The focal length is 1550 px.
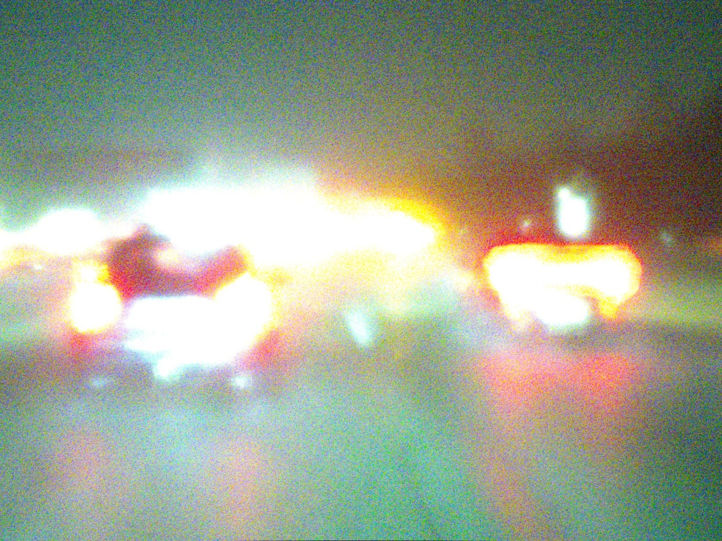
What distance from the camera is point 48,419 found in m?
11.3

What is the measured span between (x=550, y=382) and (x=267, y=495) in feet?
19.0

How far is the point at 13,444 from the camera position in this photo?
10.3m

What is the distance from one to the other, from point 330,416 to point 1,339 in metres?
2.49

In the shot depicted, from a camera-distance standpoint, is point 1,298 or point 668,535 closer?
point 668,535

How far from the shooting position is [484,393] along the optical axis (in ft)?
44.0

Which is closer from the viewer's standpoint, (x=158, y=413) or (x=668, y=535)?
(x=668, y=535)

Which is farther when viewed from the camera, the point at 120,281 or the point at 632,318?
the point at 632,318

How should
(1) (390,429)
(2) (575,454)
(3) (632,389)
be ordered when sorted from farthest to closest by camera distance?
(3) (632,389), (1) (390,429), (2) (575,454)

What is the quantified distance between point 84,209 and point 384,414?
106 inches

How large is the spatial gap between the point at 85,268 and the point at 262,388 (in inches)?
62.3

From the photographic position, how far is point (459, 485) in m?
8.66

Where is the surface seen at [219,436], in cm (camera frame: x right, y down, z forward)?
(-100, 116, 1089)

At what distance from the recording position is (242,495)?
8.42 meters

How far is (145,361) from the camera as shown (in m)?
11.3

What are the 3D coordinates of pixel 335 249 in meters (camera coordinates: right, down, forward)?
(-1.11, -0.87, 65.90)

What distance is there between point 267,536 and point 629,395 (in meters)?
6.23

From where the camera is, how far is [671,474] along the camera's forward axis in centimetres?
927

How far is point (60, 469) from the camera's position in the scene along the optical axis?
9.34m

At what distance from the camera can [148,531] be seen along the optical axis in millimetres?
7354

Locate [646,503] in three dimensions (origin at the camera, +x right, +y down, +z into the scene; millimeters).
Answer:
(1523, 1236, 8258)

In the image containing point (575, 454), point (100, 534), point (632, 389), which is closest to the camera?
point (100, 534)

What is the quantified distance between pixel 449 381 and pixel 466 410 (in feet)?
6.35
